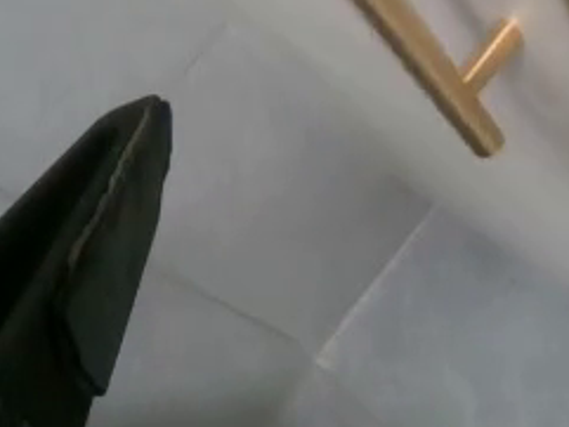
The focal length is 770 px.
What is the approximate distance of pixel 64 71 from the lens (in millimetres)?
576

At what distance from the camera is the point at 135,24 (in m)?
0.583

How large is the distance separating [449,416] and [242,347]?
0.224 meters

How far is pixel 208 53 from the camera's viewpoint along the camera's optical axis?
62.6 centimetres

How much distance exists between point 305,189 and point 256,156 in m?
0.076

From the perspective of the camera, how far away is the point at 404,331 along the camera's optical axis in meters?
0.863

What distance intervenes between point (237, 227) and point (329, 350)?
0.237 metres

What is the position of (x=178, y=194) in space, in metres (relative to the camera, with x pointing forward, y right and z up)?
(0.689, -0.089, 0.018)

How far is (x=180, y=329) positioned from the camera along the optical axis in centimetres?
77.5

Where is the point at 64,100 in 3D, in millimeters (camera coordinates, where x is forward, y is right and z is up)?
(588, -157, 84)

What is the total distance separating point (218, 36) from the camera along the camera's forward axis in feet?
2.039

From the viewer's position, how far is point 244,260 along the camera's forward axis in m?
0.771

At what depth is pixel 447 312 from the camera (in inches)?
33.06

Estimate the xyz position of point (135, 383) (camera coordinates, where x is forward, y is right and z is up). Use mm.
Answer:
(780, -136, -158)

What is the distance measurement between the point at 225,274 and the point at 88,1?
306 mm

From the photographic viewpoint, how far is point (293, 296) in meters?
0.837

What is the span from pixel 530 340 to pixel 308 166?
11.23 inches
